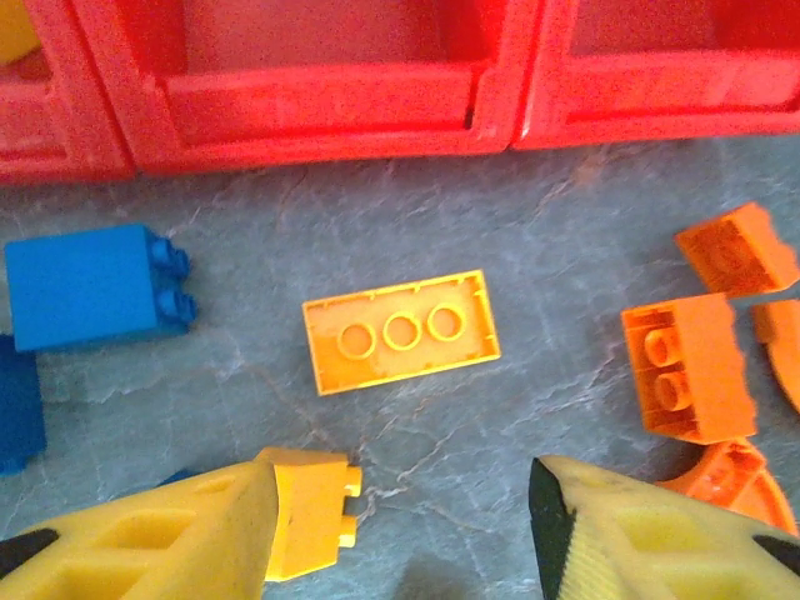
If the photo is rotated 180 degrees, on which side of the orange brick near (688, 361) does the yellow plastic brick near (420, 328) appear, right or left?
right
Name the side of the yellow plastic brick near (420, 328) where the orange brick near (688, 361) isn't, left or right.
left
